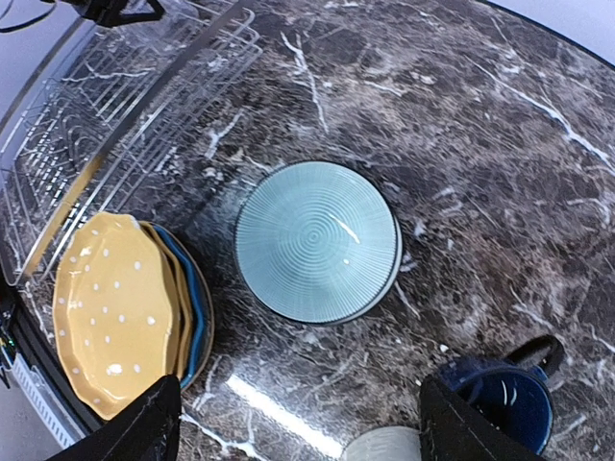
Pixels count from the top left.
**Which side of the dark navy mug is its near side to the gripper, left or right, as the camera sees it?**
left

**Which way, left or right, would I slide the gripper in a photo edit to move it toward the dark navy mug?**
right

